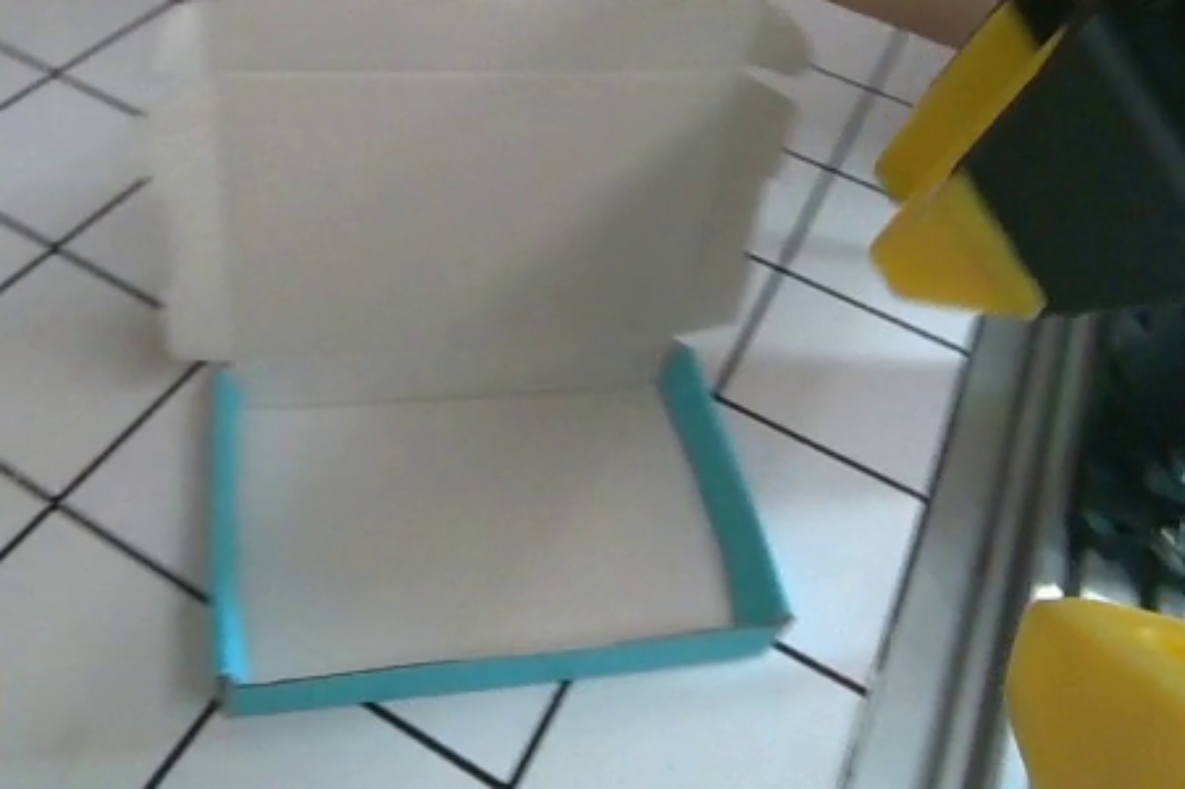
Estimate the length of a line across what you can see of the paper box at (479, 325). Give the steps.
Actual size ≈ 23.4 cm
Edge pixels: (479, 1), (479, 687)
Apparent size = 687 - 1 = 686 px
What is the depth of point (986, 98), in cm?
29.7
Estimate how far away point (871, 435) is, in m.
0.47
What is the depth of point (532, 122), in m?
0.38
